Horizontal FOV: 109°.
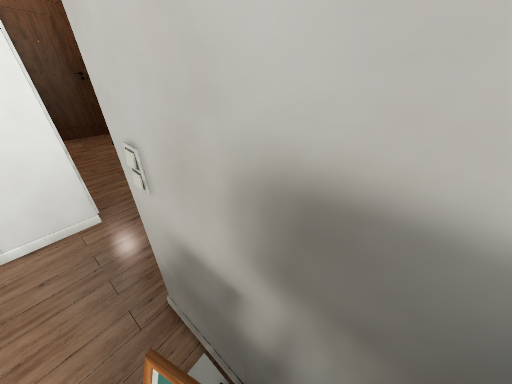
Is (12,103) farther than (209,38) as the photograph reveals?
Yes

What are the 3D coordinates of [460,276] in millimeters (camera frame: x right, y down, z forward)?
(187, 77, 170)

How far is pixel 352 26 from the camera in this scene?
0.148m

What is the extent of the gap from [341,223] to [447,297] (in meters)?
0.116

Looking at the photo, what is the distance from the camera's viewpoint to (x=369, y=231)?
0.206m

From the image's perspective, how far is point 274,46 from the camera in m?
0.190

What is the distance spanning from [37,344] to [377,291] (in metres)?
1.715

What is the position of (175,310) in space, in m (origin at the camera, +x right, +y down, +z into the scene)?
(-0.509, 0.749, 1.172)

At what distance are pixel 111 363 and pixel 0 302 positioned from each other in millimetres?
911

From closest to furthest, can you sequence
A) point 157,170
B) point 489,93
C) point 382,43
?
point 489,93 → point 382,43 → point 157,170

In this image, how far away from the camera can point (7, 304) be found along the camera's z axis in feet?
3.835

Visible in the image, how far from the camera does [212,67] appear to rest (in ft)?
0.819

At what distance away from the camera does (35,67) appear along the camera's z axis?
295.3 cm

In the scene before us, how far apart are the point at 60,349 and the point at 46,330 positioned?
173mm

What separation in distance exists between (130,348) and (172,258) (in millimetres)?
728

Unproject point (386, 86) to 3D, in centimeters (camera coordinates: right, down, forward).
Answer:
(10.5, -8.5, 14.9)

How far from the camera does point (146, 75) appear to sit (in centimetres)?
35.5

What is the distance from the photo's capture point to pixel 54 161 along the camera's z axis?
55.52 inches

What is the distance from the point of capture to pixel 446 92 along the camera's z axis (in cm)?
13.1

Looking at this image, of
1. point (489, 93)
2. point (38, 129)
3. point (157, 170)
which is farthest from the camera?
point (38, 129)

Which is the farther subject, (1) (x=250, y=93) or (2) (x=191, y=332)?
(2) (x=191, y=332)

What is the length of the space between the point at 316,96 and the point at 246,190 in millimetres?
172

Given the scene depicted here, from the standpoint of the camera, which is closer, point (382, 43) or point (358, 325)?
point (382, 43)
